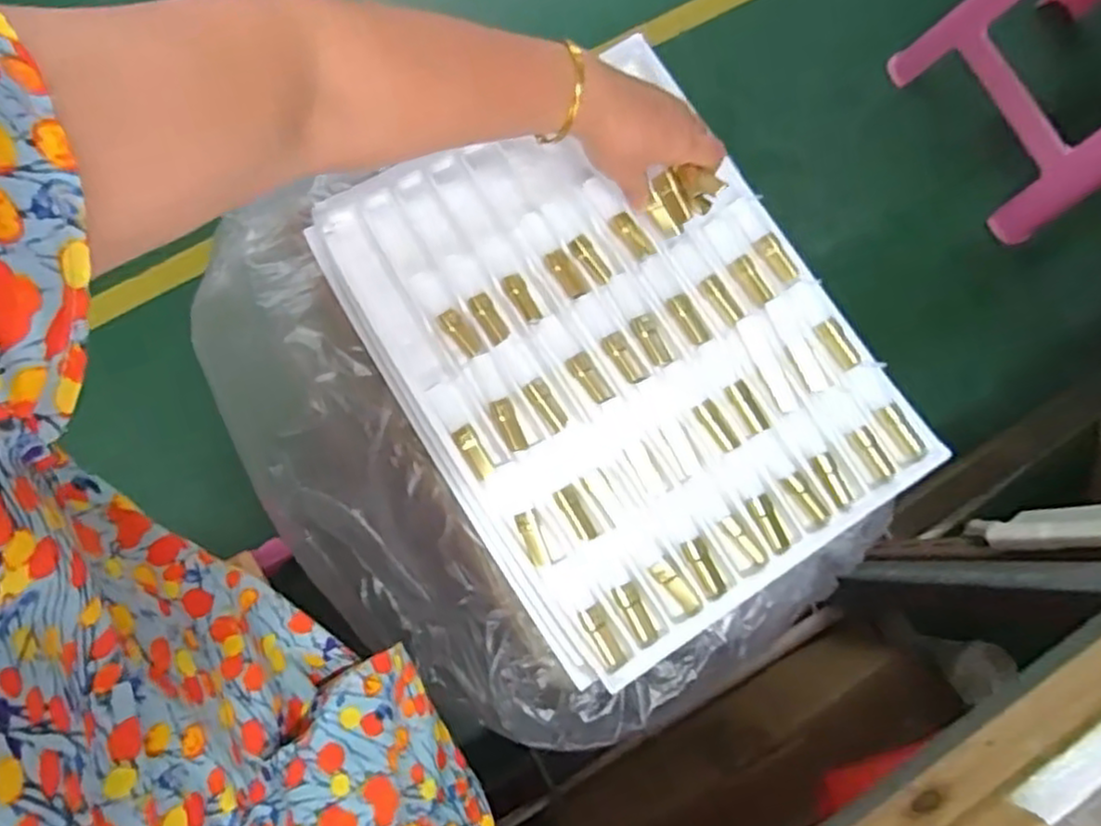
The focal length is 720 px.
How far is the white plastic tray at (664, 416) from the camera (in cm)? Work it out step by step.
Edge pixels: (417, 159), (723, 627)
Physical size ≈ 41.8 cm
Apparent size = √((723 - 417)² + (627 - 159)²) = 559 px
Depth = focal length × physical size / apparent size = 720 × 41.8 / 559 = 53.8 cm
